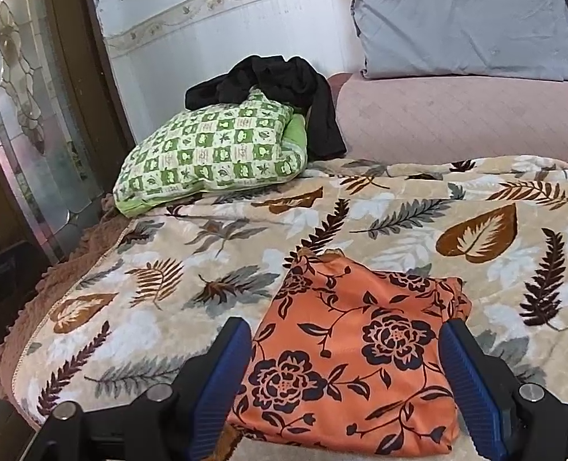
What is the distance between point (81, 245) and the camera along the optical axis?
827 mm

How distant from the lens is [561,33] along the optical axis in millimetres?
563

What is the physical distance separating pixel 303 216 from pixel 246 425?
0.43 meters

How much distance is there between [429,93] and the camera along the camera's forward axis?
724 mm

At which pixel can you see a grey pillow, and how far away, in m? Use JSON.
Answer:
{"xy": [467, 14], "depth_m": 0.650}

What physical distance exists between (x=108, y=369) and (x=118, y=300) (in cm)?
16.7

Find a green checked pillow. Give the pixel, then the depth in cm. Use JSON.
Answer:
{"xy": [215, 151], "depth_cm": 77.4}

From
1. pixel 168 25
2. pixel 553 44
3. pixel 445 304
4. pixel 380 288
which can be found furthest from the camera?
pixel 168 25

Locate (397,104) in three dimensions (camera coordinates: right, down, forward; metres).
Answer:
(0.255, -0.293, 0.748)

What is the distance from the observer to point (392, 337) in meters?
0.34

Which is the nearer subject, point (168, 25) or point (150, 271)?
point (150, 271)

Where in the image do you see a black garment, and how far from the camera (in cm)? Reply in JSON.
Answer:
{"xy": [290, 94], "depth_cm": 84.3}

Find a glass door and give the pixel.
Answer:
(20, 65)

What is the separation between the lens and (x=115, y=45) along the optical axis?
119.4 centimetres

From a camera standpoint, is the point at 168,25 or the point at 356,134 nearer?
the point at 356,134

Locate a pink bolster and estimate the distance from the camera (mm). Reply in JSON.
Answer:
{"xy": [467, 117], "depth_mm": 673}

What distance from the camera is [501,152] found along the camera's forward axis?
65.1 centimetres

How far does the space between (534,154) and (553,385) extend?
21.65 inches

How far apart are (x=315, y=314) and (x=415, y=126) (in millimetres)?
534

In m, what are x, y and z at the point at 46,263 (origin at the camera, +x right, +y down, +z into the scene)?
(-0.850, 0.115, 1.041)

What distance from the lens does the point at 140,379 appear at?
1.418ft

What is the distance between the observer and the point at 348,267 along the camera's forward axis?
0.47 m
